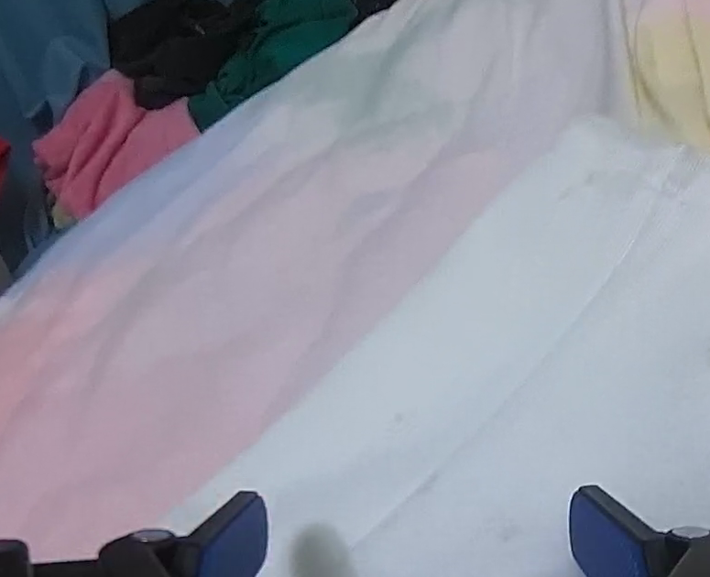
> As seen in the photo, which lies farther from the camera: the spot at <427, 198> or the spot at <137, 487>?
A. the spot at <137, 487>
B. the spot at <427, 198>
B.
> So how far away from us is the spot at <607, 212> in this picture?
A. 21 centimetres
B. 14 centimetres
A.
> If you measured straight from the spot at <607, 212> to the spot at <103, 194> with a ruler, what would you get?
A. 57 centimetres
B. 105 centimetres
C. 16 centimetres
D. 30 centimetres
B.
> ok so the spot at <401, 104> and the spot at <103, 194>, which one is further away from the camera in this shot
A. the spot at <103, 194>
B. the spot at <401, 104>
A.
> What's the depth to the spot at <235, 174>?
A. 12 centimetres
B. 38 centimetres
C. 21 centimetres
B.
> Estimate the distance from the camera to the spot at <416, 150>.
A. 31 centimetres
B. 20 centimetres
A.
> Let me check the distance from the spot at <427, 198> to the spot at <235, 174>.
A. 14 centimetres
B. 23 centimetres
A.
